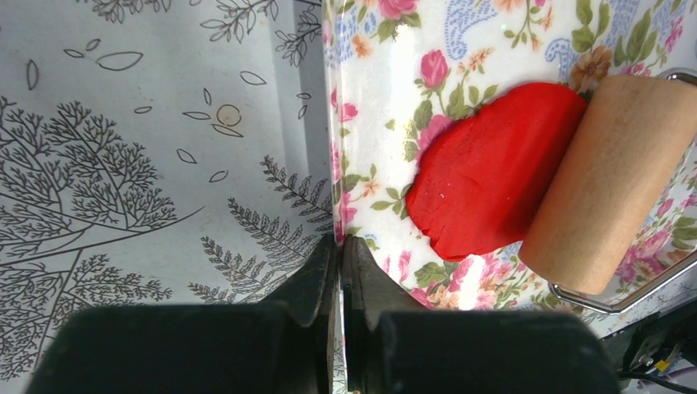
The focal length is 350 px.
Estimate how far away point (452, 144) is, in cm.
14.8
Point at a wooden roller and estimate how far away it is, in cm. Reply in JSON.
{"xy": [612, 176], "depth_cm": 15.1}
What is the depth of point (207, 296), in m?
0.141
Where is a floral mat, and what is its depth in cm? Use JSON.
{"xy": [510, 41], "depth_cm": 13.8}
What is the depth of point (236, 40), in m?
0.107
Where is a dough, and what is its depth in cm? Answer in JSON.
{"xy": [485, 180], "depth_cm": 16.6}
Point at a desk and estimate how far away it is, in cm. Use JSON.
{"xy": [164, 164], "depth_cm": 11.4}
